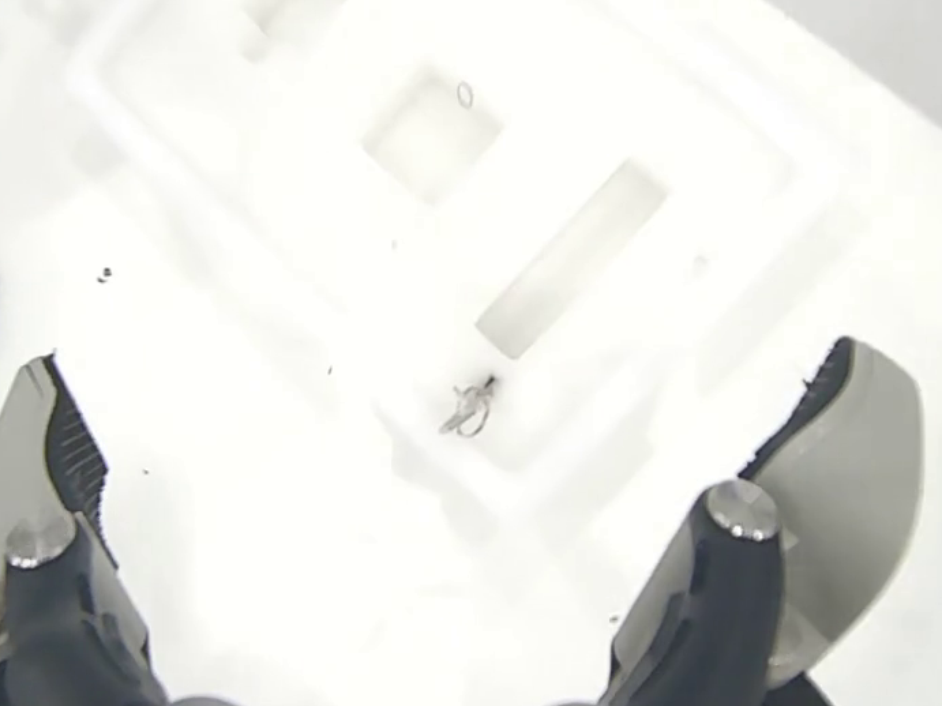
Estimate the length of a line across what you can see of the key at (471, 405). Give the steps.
Real size ≈ 2.8 cm
Endpoints: (458, 435), (485, 376)
Apparent size = √((485 − 458)² + (435 − 376)²) = 65 px
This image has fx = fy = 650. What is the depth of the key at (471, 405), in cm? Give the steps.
Depth = focal length × real size / apparent size = 650 × 2.8 / 65 = 28.0 cm
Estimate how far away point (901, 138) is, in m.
0.273
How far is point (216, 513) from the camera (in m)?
0.328
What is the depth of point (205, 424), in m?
0.332
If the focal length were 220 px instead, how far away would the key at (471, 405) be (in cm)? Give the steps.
Depth = focal length × real size / apparent size = 220 × 2.8 / 65 = 9.5 cm
